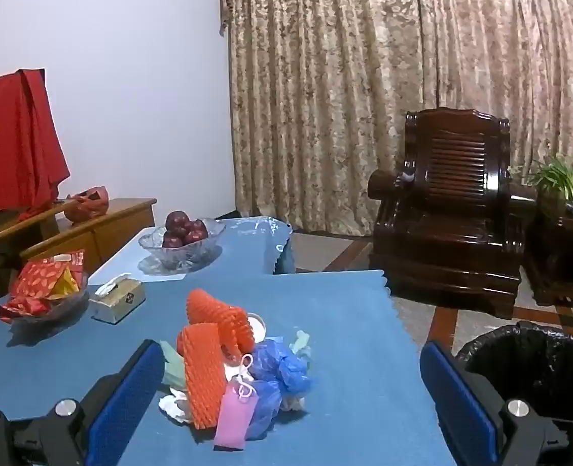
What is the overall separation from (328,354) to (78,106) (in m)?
1.897

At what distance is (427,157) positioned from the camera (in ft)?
5.953

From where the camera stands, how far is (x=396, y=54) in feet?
6.054

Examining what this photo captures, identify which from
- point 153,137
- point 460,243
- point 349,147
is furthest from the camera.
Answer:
point 349,147

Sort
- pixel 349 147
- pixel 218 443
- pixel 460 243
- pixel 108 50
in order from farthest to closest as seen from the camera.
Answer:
pixel 349 147 → pixel 108 50 → pixel 460 243 → pixel 218 443

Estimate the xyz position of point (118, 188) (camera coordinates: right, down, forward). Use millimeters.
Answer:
(-1094, -310, 1817)

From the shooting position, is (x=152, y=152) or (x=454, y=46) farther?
(x=152, y=152)

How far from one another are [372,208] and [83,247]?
1976mm

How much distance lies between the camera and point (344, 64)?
2110 mm

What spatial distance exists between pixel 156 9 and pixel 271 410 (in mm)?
2597

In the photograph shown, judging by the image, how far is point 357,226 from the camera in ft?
8.047

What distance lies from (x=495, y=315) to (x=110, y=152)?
7.813 feet

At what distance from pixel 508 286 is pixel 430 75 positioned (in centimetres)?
143.2

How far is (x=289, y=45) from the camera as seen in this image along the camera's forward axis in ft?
7.389

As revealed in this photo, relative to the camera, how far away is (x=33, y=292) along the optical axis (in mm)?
572

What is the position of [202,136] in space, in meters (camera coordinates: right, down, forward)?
(-0.698, -0.813, 2.460)

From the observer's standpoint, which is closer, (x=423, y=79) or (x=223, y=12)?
(x=423, y=79)

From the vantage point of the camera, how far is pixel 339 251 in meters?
2.209

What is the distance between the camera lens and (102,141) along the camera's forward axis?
1.660 metres

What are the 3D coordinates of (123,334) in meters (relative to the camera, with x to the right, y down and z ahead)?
(-0.342, 0.204, 0.562)

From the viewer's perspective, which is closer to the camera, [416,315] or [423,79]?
[416,315]

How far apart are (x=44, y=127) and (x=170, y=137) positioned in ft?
3.770

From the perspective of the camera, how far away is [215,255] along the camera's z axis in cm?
93.9
